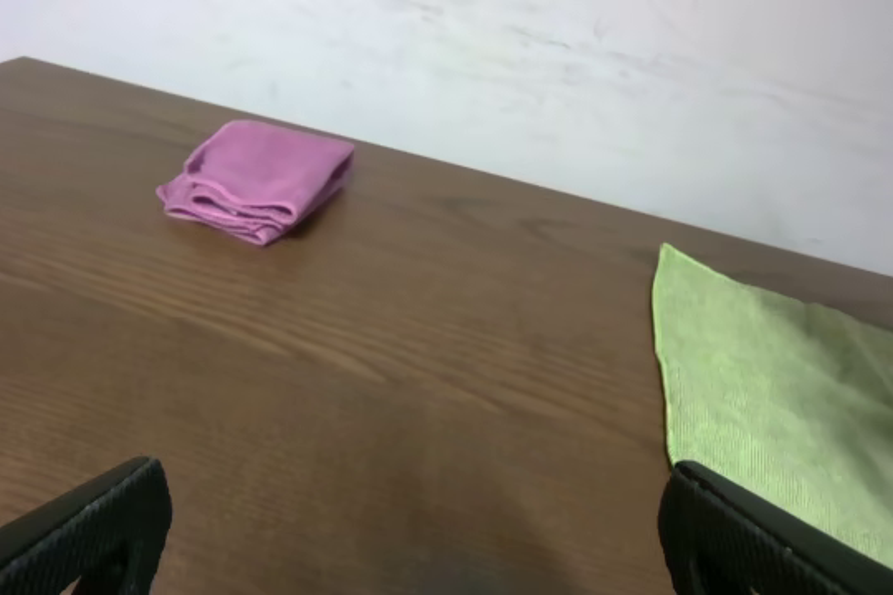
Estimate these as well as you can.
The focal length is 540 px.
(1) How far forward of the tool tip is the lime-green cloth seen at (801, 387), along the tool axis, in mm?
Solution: approx. 265 mm
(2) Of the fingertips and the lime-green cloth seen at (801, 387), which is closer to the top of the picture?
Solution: the lime-green cloth seen at (801, 387)
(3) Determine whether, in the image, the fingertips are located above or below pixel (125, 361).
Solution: below
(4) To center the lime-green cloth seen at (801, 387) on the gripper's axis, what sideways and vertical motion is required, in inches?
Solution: 11.7 in right, then 6.6 in down
